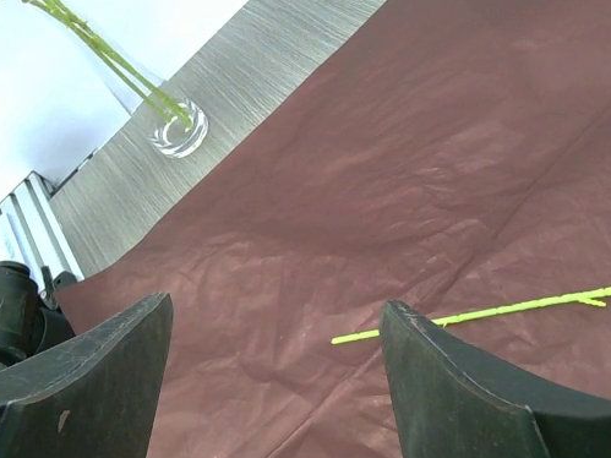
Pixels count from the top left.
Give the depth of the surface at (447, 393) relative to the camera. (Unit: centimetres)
9.1 cm
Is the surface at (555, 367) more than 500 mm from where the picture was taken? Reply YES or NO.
NO
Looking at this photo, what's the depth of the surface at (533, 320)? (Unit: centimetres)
32.6 cm
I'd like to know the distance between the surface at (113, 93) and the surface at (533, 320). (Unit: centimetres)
57.4 cm
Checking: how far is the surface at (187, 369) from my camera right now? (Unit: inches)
16.3 in
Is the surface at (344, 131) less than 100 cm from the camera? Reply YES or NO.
YES
